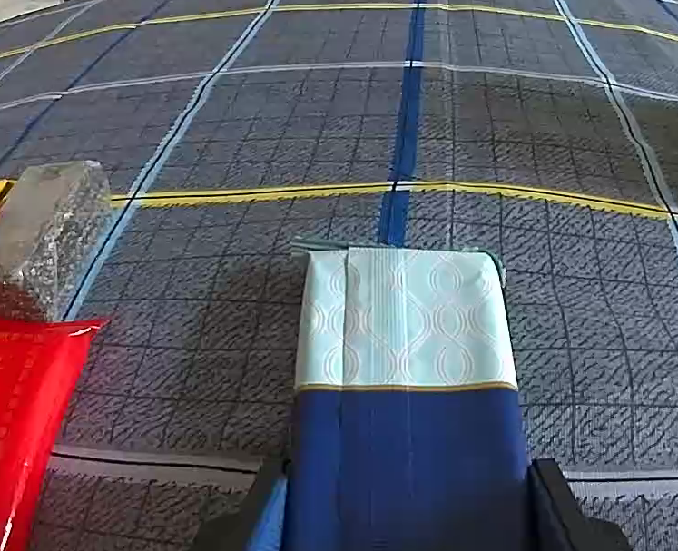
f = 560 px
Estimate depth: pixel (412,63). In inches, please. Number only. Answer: 11.0
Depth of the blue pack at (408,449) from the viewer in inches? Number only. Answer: 4.3
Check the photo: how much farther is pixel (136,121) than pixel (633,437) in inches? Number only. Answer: 5.5
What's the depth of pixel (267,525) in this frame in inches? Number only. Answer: 3.6
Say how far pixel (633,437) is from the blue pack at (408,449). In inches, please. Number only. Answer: 2.4
